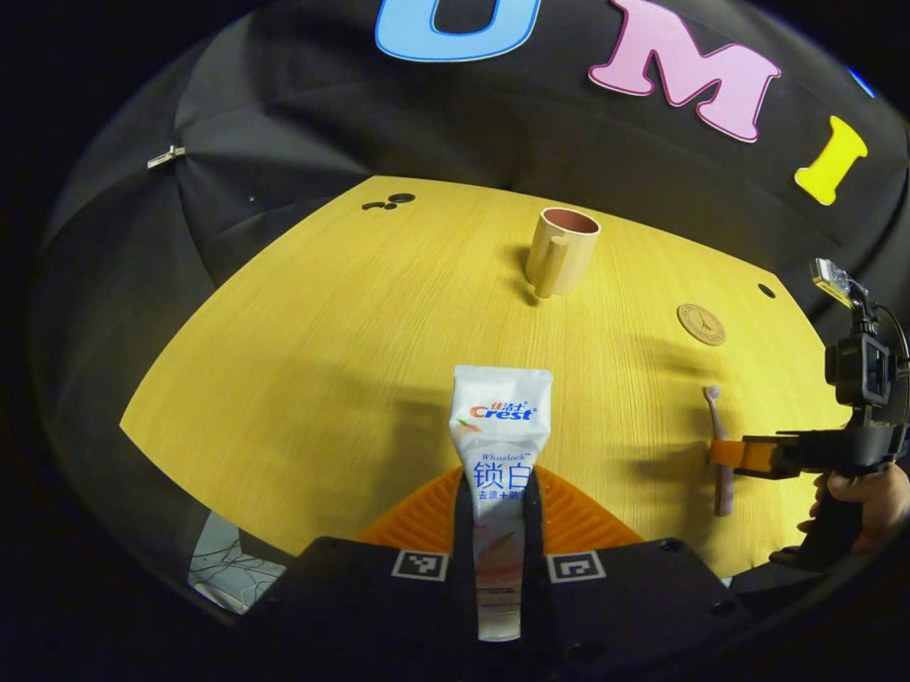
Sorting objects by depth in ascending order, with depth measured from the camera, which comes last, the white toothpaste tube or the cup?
The cup.
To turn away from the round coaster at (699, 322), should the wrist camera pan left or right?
Left.
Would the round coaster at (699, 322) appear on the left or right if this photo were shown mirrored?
Left.
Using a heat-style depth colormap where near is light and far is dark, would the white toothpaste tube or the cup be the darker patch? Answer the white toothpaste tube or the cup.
The cup.
